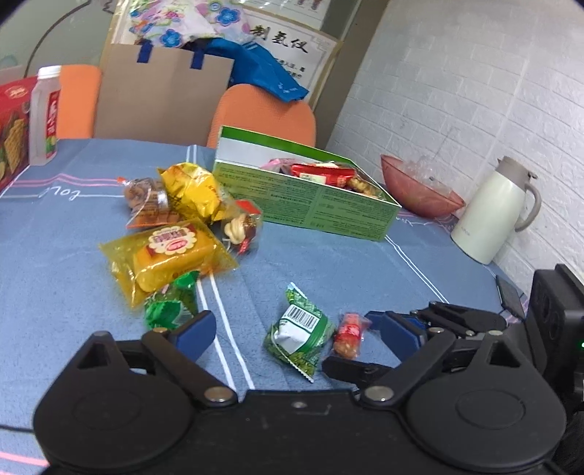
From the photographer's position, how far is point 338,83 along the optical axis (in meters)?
1.053

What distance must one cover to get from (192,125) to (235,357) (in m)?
0.792

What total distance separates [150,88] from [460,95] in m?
0.931

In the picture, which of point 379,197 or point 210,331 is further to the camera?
point 379,197

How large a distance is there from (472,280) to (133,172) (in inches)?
23.69

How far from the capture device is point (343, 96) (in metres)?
1.097

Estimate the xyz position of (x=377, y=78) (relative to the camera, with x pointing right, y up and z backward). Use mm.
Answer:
(320, 703, -928)

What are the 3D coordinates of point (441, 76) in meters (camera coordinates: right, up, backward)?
(0.469, 0.572, -0.672)

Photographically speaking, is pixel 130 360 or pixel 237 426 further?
pixel 130 360

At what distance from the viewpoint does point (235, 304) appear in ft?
0.710

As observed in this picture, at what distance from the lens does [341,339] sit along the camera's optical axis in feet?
0.656

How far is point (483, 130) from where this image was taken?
58.2 centimetres

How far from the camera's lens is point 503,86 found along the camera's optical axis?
1.622 feet

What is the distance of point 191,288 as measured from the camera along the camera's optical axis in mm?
171

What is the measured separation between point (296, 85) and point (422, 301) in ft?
2.919

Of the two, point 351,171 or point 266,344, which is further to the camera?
point 351,171

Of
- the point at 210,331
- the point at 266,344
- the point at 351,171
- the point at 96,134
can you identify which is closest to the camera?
the point at 210,331

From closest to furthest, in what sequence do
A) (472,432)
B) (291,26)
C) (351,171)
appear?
(472,432)
(351,171)
(291,26)

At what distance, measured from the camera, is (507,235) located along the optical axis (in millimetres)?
494

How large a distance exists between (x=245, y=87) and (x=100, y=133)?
0.464 meters

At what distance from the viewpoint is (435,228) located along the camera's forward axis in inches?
23.45

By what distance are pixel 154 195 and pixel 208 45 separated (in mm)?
711

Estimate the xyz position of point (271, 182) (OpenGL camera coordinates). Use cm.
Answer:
(-3.4, 7.8, -31.1)
